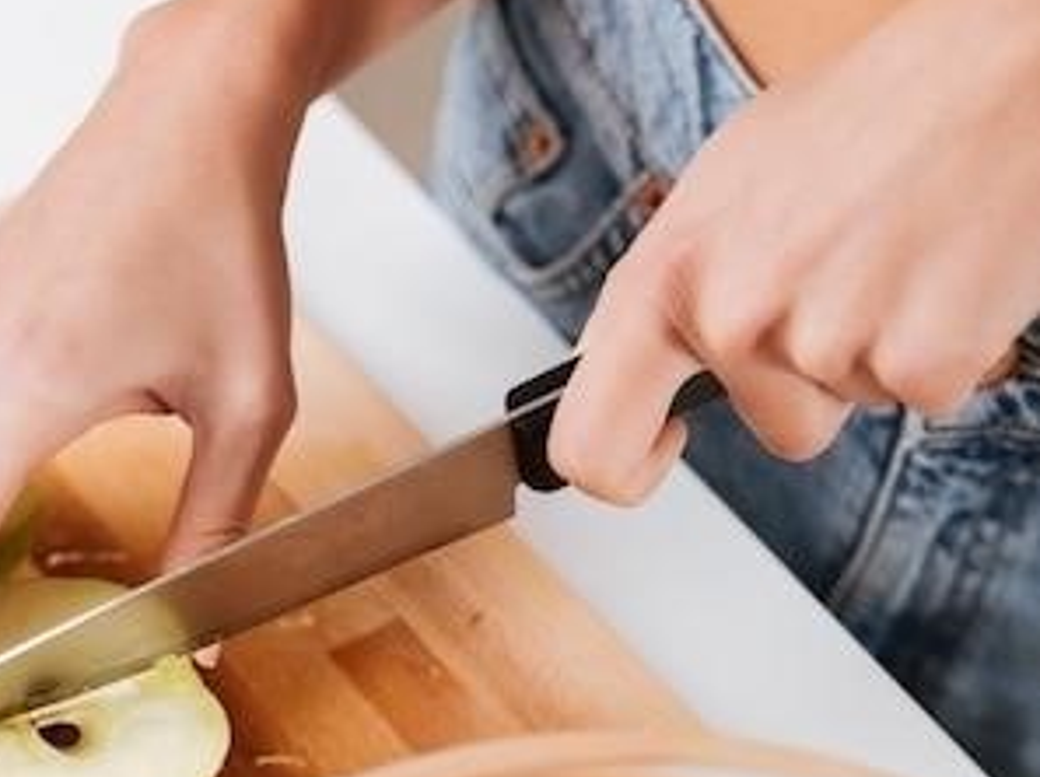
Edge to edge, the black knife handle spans 29mm.
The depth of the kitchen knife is 1039mm.
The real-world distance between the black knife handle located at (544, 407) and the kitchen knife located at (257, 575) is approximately 82mm.
